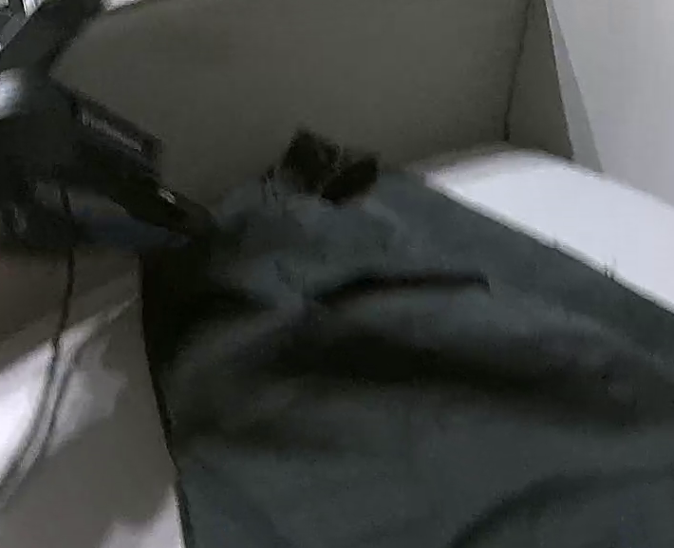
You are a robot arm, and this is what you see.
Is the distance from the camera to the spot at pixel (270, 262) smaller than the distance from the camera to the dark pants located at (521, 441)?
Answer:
No
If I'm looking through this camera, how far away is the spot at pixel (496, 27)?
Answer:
49.3 centimeters
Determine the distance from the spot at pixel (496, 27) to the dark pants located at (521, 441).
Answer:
40.8 centimeters
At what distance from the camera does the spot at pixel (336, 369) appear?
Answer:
27.2 centimeters
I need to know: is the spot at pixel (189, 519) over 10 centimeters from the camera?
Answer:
Yes
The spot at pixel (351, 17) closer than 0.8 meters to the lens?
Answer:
Yes
